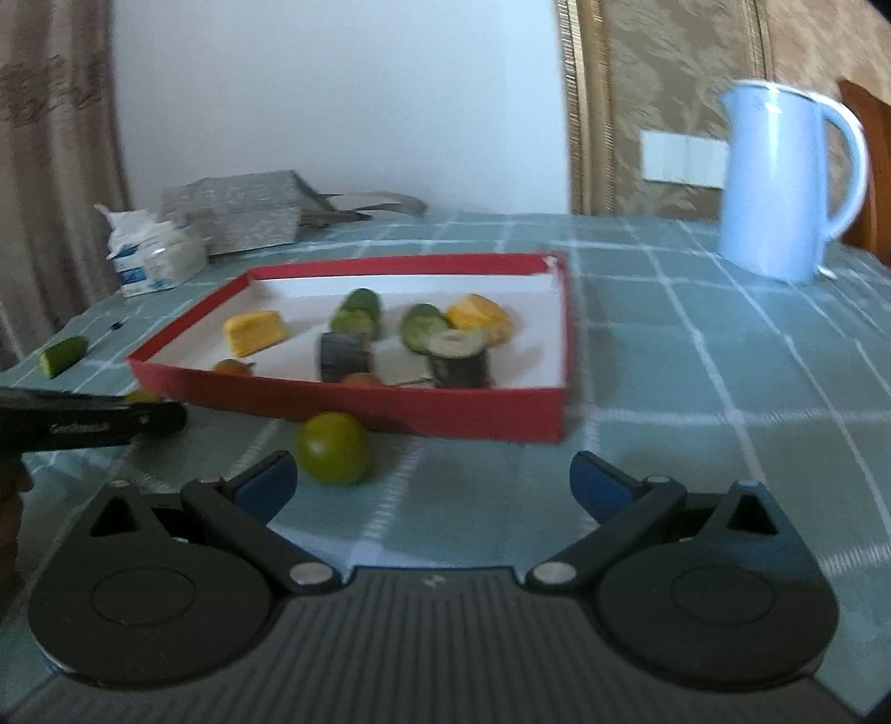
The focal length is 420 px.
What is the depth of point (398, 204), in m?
0.65
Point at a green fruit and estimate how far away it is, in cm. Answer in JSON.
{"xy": [332, 443], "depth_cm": 17.7}
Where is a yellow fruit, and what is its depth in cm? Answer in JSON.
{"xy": [471, 312], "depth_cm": 27.3}
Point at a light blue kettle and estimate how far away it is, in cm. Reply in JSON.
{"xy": [778, 227], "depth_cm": 32.7}
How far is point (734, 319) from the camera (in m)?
0.28
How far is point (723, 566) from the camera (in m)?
0.05
